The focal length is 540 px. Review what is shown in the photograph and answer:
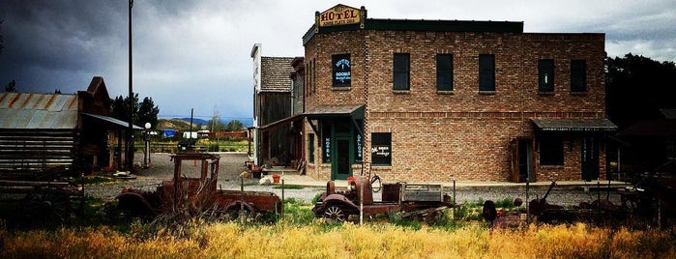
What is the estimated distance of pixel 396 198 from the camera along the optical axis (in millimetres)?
15102

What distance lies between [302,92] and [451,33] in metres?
10.1

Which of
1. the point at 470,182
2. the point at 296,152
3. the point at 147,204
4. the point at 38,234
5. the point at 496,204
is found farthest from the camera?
the point at 296,152

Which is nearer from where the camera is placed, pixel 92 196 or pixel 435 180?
pixel 92 196

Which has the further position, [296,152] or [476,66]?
[296,152]

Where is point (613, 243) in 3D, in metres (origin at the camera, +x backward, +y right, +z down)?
(-10.85, 5.54, 2.29)

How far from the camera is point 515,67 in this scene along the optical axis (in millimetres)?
25109

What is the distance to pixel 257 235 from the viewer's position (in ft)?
36.3

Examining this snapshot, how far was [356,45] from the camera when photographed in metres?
25.0

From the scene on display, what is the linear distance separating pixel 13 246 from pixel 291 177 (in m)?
18.5

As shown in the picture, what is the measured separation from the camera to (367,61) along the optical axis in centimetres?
2467

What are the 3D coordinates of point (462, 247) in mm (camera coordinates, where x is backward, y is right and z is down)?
(-10469, 2421, 2299)

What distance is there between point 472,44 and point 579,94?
5.76 m

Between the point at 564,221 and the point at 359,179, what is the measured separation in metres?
5.25

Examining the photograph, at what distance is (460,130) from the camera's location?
24922mm

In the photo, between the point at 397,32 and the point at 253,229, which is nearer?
the point at 253,229

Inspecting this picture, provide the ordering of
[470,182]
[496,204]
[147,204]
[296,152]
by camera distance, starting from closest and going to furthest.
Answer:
1. [147,204]
2. [496,204]
3. [470,182]
4. [296,152]

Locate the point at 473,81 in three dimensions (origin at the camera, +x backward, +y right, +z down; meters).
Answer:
(-25.02, 6.28, -2.22)

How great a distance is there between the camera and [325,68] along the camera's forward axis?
2567 cm

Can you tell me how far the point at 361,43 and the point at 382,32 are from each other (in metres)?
1.10

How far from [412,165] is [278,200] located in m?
12.0

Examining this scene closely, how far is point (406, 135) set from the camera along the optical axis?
2475 cm

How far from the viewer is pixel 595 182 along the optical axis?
24859 mm
